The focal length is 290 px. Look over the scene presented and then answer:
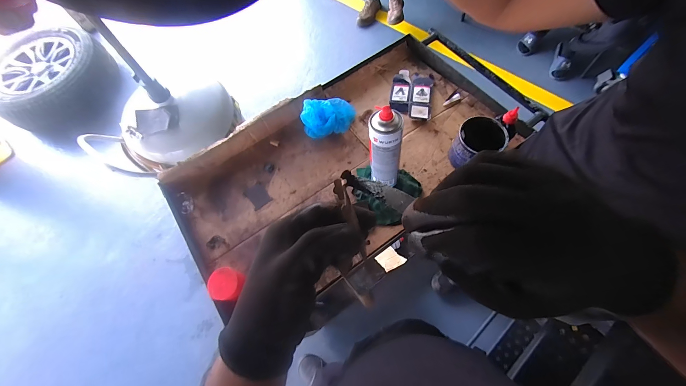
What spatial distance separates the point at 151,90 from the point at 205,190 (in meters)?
0.46

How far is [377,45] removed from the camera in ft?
6.81

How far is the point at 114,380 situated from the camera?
1.37m

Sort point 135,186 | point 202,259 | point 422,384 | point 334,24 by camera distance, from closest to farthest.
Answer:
point 422,384
point 202,259
point 135,186
point 334,24

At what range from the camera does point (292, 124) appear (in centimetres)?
80.4

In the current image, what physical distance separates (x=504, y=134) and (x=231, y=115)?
0.89 m

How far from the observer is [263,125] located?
774 millimetres

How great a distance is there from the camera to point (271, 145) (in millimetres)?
775

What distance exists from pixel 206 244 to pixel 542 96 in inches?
77.02

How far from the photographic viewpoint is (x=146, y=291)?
60.69 inches

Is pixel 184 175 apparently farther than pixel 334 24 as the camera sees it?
No

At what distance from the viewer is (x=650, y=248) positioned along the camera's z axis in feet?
0.58

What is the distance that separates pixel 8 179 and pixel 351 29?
2553 millimetres

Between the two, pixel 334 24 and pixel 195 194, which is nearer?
pixel 195 194

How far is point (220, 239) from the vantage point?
688 millimetres

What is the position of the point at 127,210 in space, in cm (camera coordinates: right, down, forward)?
(-126.0, 10.1, 170.4)

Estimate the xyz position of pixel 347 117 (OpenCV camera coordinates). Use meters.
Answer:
(0.012, -0.202, 0.778)

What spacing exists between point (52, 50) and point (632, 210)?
2931mm

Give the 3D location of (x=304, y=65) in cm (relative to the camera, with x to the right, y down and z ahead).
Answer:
(-28.1, -92.3, 211.2)

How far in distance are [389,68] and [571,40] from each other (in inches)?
64.88

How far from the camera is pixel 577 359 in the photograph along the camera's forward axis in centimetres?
60.1

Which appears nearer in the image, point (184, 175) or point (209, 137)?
point (184, 175)

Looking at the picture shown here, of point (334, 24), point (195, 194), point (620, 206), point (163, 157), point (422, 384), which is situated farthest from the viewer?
point (334, 24)
